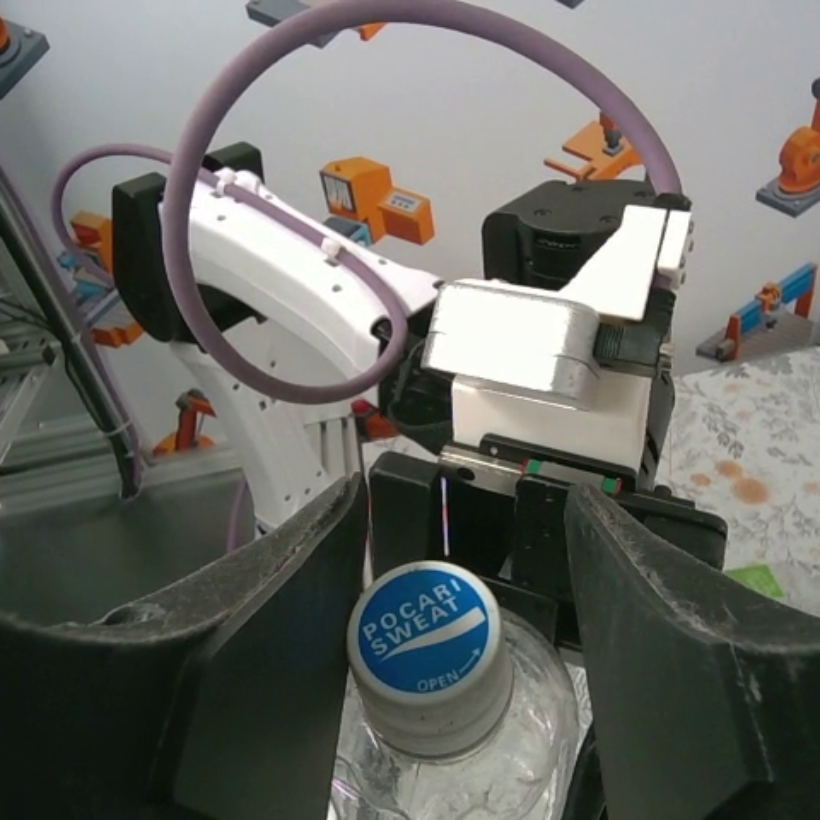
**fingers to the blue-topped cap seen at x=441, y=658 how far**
0.040 m in a straight line.

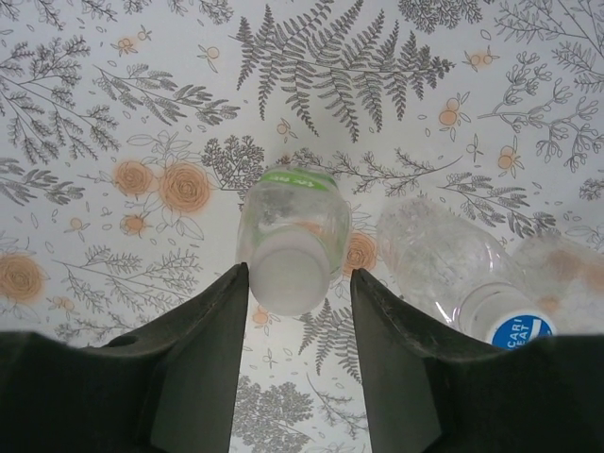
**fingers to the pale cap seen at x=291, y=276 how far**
0.011 m in a straight line.

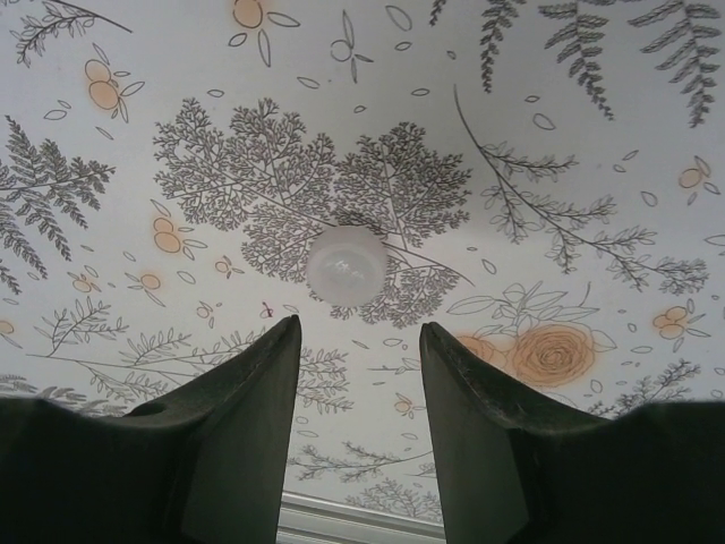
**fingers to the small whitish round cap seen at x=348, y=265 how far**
0.034 m in a straight line.

